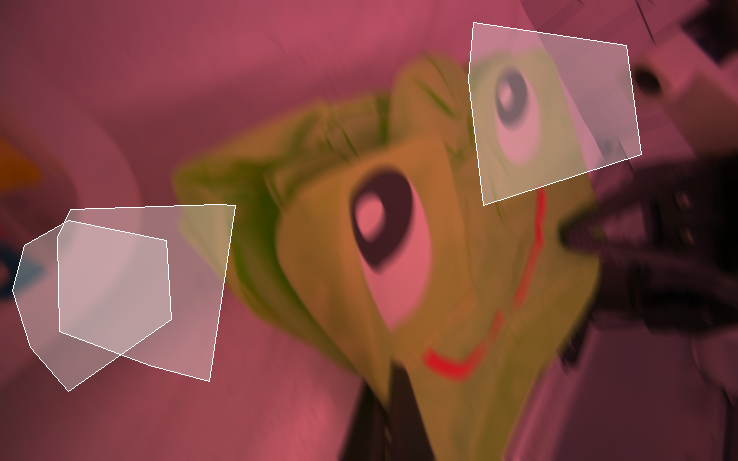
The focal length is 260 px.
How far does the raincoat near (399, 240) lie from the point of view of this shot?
~0.095 metres
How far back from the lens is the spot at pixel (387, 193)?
~0.088 metres
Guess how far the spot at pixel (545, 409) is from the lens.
~0.303 metres
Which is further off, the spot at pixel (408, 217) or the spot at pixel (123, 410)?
the spot at pixel (123, 410)
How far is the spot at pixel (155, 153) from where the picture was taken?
~0.165 metres
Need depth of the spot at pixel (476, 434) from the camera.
~0.149 metres
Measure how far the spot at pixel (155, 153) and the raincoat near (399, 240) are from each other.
~0.173 metres
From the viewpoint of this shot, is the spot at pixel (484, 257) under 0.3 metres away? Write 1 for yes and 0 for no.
1
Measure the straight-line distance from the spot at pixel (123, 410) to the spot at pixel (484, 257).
~0.220 metres
